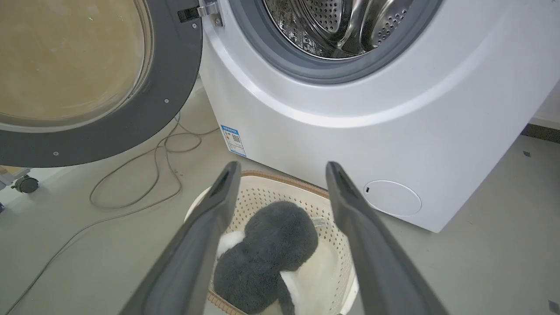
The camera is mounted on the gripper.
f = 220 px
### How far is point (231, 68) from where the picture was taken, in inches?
18.4 in

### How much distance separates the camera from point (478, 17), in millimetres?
227 mm

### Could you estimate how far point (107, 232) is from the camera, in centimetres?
57.9 cm

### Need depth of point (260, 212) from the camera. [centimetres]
44.4 cm

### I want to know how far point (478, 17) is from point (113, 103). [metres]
0.533 m

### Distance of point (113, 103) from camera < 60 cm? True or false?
True

